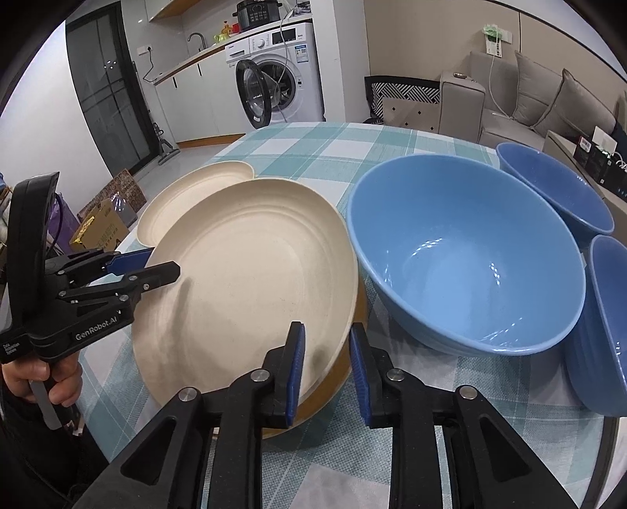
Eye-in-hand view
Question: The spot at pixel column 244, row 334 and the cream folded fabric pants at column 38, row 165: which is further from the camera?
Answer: no cream folded fabric pants visible

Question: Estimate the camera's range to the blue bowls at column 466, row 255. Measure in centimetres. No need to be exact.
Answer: 19cm

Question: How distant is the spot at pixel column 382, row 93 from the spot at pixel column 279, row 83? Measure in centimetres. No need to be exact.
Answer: 75cm

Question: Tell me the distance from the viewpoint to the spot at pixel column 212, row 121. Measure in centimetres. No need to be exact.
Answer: 160cm

